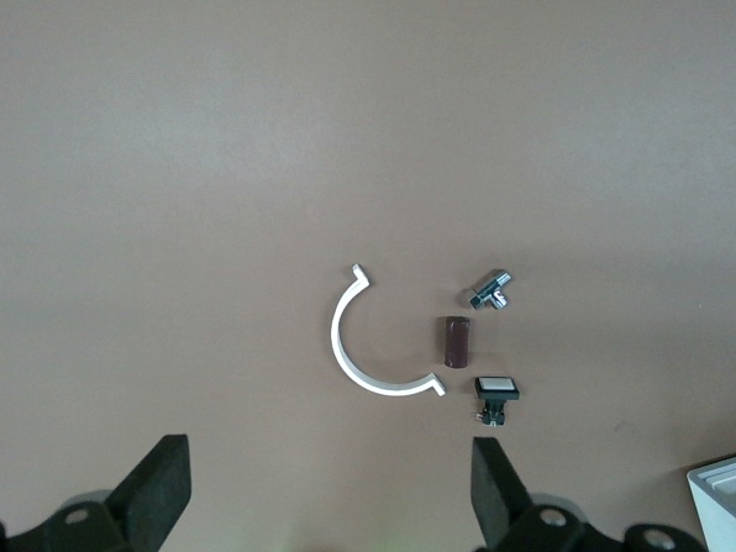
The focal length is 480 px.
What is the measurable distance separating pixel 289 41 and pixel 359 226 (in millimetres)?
233

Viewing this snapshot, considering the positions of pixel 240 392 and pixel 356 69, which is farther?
pixel 240 392

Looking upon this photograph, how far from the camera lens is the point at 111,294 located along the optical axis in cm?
62.5

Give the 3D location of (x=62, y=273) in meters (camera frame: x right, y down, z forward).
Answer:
(-0.404, -0.003, 0.622)

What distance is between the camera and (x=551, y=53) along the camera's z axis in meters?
0.558

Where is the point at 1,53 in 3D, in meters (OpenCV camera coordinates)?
(-0.444, -0.269, 0.573)

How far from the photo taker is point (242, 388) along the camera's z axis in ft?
2.112

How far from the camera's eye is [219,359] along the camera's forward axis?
63.7cm

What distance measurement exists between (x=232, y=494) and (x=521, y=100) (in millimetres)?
649

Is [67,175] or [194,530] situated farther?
[194,530]

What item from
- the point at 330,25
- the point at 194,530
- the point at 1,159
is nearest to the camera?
the point at 330,25

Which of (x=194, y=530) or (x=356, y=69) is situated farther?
(x=194, y=530)

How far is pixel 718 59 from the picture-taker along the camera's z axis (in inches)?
21.84

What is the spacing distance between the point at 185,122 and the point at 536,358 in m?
0.533

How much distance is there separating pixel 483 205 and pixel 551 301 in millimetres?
151

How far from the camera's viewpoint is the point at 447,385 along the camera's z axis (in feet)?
2.080

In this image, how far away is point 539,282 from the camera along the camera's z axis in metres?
0.606

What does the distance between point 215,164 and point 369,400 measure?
0.364 m

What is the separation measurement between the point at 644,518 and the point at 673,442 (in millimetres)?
118

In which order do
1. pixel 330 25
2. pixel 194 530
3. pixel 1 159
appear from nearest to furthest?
pixel 330 25, pixel 1 159, pixel 194 530

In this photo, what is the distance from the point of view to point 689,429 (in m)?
0.635

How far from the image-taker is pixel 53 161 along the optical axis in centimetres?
59.5

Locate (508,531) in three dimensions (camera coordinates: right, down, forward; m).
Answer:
(0.033, 0.060, 0.112)
